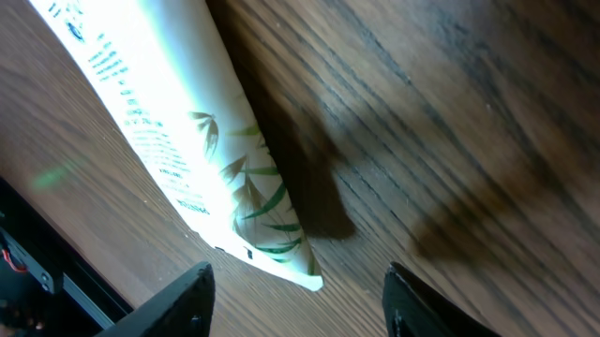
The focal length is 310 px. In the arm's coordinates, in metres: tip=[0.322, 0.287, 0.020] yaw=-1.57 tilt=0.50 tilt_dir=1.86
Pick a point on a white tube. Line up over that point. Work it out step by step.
White tube: pixel (144, 47)
Going straight down, the gripper lands at: (303, 267)
Gap right in the image ≈ -0.040 m
Gap up in the image ≈ 0.065 m
Image right, in the arm's axes = (cos(yaw), sin(yaw)) = (cos(-1.57), sin(-1.57)) = (0.001, -1.000)
Image up, in the arm's axes = (-sin(yaw), cos(yaw)) = (1.000, 0.001)
Move = gap right * image right + gap up * image up = -0.040 * (0.001, -1.000) + 0.065 * (1.000, 0.001) = (0.065, 0.040) m
Goal = tip + move = (0.322, 0.287) + (0.065, 0.040) = (0.387, 0.327) m
Distance to move = sqrt(0.065^2 + 0.040^2) = 0.076 m
Lined up already (within 0.02 m)? 0.076 >= 0.02, so no
